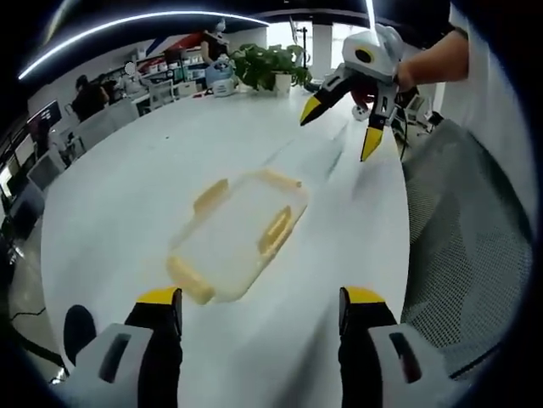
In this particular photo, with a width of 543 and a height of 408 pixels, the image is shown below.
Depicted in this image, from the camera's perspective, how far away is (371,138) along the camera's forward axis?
0.196 metres

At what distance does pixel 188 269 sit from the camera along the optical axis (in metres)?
0.175

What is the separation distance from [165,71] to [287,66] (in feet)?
15.558

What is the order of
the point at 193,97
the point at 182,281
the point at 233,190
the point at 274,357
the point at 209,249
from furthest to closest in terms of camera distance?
the point at 193,97
the point at 233,190
the point at 209,249
the point at 182,281
the point at 274,357

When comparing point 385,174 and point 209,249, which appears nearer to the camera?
point 209,249

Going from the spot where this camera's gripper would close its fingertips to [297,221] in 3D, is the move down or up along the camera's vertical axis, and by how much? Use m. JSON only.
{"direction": "up", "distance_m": 0.031}

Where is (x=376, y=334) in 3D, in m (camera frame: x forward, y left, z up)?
(0.052, -0.047, -0.056)

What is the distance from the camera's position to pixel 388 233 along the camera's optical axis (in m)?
0.204

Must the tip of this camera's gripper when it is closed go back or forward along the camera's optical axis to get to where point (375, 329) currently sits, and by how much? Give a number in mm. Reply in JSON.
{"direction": "back", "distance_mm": 68}

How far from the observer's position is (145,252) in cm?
18.8

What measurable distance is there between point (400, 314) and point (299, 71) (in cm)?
90.2

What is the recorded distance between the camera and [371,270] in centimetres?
17.0

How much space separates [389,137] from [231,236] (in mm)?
558

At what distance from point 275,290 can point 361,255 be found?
0.108m

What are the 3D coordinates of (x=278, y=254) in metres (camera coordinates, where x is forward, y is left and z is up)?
(0.191, -0.012, -0.053)

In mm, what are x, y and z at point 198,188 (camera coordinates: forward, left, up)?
(271, 111, 28)

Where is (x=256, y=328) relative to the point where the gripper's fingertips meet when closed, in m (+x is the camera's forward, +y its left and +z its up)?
(0.011, 0.008, -0.060)

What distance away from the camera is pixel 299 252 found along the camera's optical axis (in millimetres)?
192

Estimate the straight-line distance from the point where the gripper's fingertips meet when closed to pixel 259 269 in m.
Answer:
0.056

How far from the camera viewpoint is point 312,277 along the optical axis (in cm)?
17.1

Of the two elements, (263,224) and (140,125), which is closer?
(263,224)

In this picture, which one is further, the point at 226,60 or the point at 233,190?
the point at 226,60

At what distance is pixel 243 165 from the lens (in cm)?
31.2

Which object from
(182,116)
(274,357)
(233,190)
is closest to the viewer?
(274,357)

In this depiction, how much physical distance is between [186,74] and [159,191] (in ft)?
13.275

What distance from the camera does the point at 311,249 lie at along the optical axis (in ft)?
0.638

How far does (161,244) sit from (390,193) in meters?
0.363
